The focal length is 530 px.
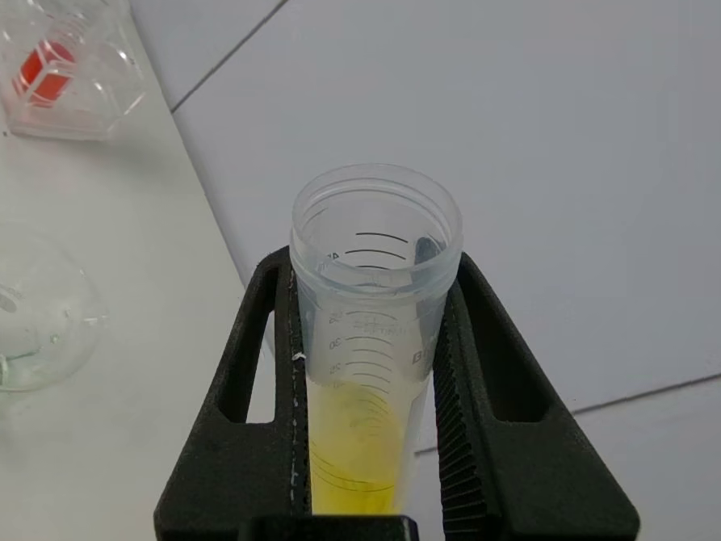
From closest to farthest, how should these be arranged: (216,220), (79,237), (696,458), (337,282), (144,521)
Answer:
(337,282)
(144,521)
(696,458)
(79,237)
(216,220)

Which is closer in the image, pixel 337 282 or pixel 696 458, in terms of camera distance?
pixel 337 282

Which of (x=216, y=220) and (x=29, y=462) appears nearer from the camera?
(x=29, y=462)

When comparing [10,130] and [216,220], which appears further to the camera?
[216,220]

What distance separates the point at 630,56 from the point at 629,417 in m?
0.232

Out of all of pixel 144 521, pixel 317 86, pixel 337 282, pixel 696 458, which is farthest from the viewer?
pixel 317 86

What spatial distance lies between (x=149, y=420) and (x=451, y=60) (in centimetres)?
33.7

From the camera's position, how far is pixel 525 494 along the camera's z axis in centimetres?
7.2

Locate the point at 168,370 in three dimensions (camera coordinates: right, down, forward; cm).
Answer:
(-14.7, 7.6, 39.0)

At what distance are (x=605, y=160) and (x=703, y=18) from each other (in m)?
0.089

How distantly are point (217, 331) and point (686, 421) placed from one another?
351mm

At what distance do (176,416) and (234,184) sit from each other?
0.228m

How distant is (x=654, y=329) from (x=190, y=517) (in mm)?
355

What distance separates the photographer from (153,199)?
0.453 m

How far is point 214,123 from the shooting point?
0.504 m

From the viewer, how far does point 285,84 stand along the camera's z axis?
1.508 ft

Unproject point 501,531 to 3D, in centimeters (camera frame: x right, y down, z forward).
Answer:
(1.8, 3.4, 7.0)

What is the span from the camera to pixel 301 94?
1.489 feet

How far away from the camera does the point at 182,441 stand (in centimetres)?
37.3

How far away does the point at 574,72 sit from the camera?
0.354 meters

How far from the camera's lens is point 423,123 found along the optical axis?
0.406 m

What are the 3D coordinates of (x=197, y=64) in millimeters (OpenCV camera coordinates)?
(-159, -200, 504)

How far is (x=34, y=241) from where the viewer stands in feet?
1.134
